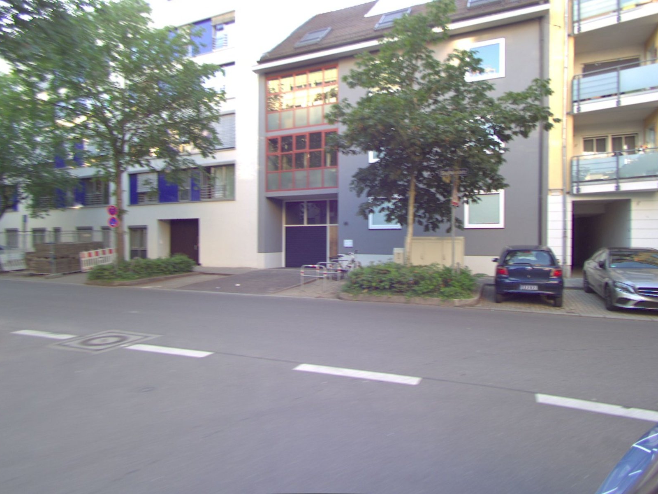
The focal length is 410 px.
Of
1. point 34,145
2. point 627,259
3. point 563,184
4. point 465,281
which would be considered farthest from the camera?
point 34,145

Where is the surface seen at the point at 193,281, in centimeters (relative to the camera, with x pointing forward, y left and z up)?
(1584, 532, -131)

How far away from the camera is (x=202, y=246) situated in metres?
22.3

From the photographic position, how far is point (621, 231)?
1662 centimetres

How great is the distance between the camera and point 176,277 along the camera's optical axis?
17.6 metres

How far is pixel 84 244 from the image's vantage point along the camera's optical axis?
68.0ft

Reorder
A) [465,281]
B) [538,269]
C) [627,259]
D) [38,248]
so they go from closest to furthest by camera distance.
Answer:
[538,269] → [465,281] → [627,259] → [38,248]

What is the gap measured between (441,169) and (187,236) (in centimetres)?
1728

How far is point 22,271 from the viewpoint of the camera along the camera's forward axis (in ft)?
68.3

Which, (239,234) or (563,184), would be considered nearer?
(563,184)

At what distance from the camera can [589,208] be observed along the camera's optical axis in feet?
61.9

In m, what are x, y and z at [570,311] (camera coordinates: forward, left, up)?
(9.75, -5.65, -1.45)

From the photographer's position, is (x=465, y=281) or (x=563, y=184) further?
(x=563, y=184)

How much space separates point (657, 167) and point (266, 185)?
1568cm

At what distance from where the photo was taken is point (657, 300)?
9.32 meters

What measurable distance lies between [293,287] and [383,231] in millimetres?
5802

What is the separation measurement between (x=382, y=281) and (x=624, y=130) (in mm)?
12330

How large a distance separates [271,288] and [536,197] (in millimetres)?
10612

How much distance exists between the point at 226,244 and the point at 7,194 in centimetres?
1458

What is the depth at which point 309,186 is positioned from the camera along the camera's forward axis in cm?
1976

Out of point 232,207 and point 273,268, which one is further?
point 232,207

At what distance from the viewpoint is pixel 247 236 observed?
832 inches

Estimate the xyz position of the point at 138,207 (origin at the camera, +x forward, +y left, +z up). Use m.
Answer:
(24.23, 11.46, 2.30)
